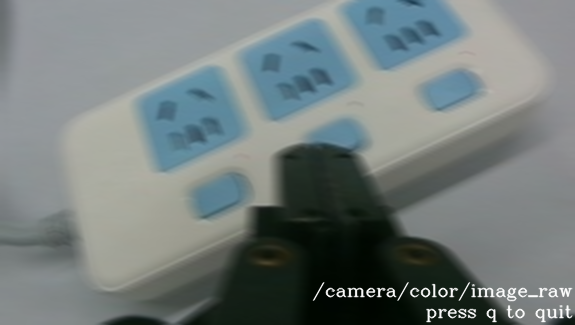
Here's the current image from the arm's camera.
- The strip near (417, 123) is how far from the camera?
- 0.148 m.
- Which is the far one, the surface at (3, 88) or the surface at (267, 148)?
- The surface at (3, 88).
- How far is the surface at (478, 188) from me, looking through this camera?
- 0.166 m.
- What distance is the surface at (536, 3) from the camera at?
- 0.193 m.
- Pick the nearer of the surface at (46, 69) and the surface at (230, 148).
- The surface at (230, 148).
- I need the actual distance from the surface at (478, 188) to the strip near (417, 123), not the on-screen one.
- 0.039 m.
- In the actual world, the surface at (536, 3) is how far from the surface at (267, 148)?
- 0.137 m.
